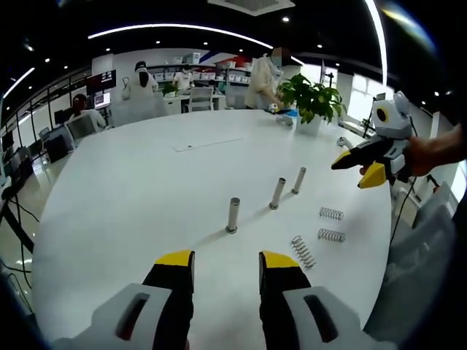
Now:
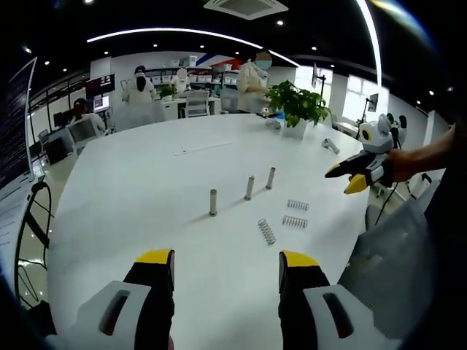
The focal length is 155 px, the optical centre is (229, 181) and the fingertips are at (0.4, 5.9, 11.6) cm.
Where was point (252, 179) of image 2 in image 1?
[282, 182]
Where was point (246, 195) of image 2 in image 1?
[272, 202]
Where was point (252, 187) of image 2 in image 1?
[280, 191]
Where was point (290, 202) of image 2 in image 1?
[322, 210]
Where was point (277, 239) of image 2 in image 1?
[316, 262]
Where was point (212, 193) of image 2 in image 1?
[234, 203]
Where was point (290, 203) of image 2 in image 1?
[322, 211]
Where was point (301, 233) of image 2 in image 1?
[338, 249]
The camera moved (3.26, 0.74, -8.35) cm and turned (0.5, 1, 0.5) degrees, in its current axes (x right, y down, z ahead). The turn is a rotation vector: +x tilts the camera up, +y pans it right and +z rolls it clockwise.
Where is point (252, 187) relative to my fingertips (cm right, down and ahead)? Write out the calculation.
Match in image 1: (280, 191)
Lens distortion: too large to triangulate
Estimated depth ~ 33.3 cm
Right of the camera = (x - centre x) * depth / focal length = (252 - 229) * 33.3 / 155 = 4.9 cm
Down from the camera = (y - centre y) * depth / focal length = (187 - 181) * 33.3 / 155 = 1.3 cm
From the fingertips = (right, down, depth) - fingertips = (4.9, 1.3, 33.3) - (0.4, 5.9, 11.6) = (4.5, -4.6, 21.7) cm
Would the fingertips close on that exact spot? no
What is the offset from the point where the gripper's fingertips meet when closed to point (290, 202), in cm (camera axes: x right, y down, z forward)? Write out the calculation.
Match in image 1: (322, 210)
Lens distortion: too large to triangulate
Estimated depth ~ 34.6 cm
Right of the camera ~ 14.5 cm
Down from the camera ~ 5.1 cm
From the fingertips = (right, down, depth) - fingertips = (14.5, 5.1, 34.6) - (0.4, 5.9, 11.6) = (14.1, -0.8, 23.0) cm
Would the fingertips close on that exact spot? no
